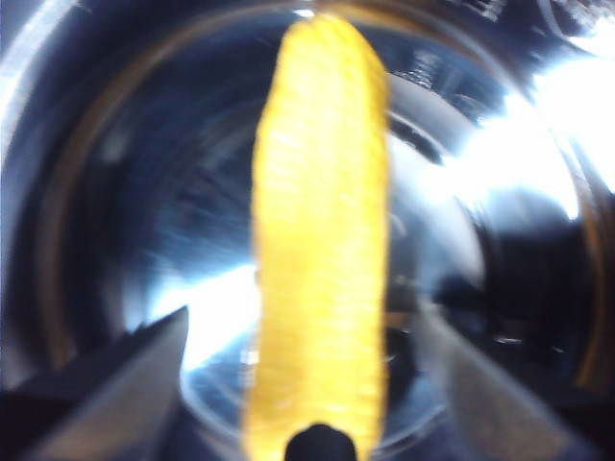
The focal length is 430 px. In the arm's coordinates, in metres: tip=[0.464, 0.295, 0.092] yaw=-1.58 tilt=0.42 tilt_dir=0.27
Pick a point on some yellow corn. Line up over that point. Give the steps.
Yellow corn: pixel (321, 241)
Where the gripper would land: (314, 312)
Gap right in the picture ≈ 0.002 m
Gap up in the picture ≈ 0.022 m
Picture right, in the arm's axes = (cos(yaw), sin(yaw)) = (cos(-1.58), sin(-1.58)) = (-0.009, -1.000)
Picture up, in the arm's axes = (-sin(yaw), cos(yaw)) = (1.000, -0.009)
Move = gap right × picture right + gap up × picture up = 0.002 × (-0.009, -1.000) + 0.022 × (1.000, -0.009) = (0.022, -0.002) m
Target = tip + move = (0.464, 0.295) + (0.022, -0.002) = (0.486, 0.293) m
Distance to move = √(0.022² + (-0.002)²) = 0.022 m
Lined up to begin with (within 0.02 m)? 0.022 ≥ 0.02, so no
